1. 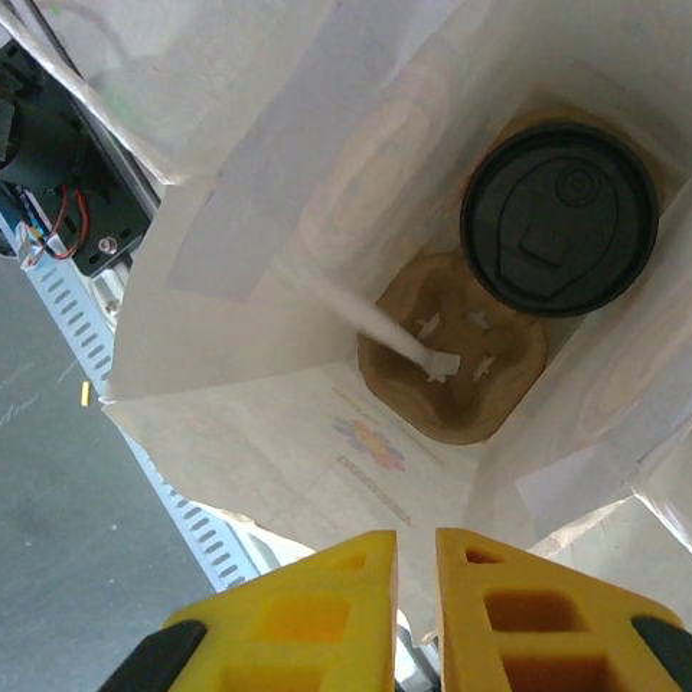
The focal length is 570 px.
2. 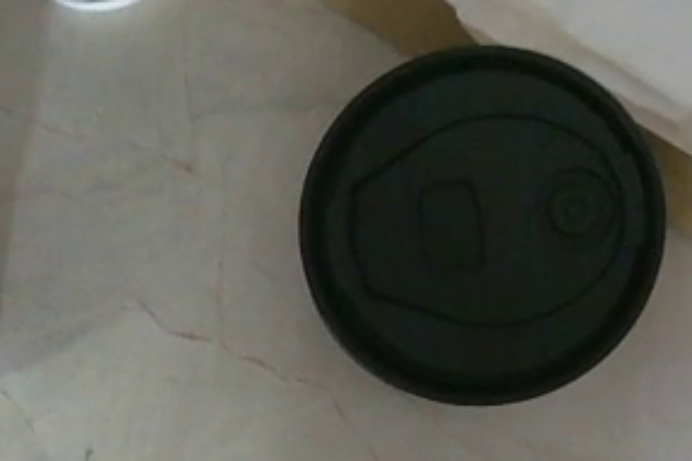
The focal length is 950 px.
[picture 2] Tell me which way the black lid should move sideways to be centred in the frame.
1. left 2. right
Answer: 1. left
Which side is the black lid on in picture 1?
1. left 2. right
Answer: 2. right
